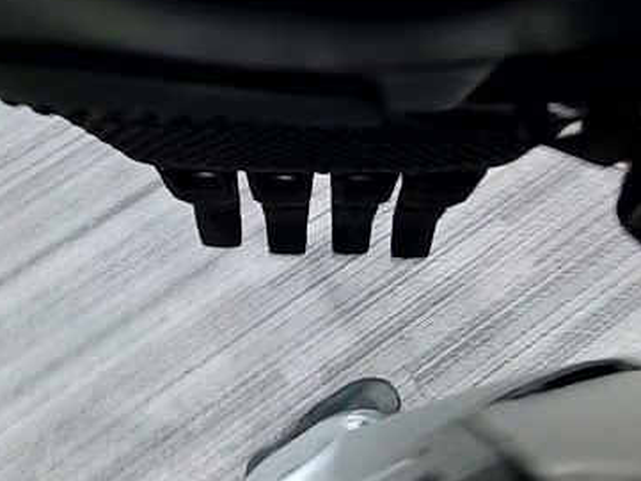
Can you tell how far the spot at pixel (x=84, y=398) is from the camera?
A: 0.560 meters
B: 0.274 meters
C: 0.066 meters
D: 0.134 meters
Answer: A
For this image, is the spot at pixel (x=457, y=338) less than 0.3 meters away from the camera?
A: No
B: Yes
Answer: A
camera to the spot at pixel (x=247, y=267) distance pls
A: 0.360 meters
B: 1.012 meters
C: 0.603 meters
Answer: C
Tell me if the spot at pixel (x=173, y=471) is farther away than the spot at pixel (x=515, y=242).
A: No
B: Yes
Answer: A
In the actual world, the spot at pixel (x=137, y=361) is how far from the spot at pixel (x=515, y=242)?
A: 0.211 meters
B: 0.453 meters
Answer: B
